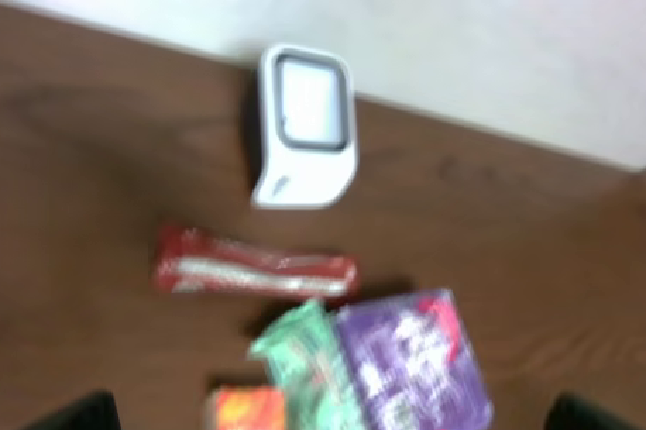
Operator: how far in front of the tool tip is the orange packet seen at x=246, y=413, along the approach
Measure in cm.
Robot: 16.3
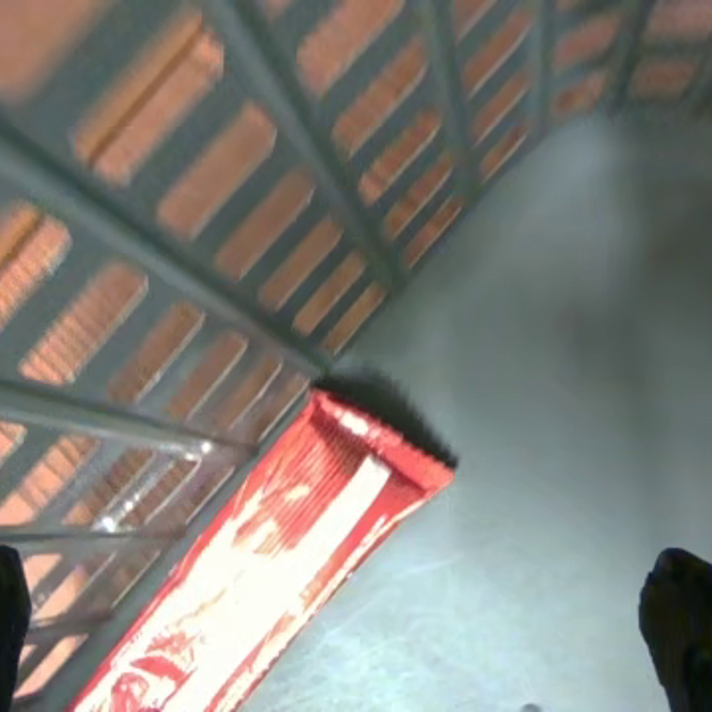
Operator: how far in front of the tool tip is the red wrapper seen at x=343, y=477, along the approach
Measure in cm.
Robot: 9.4
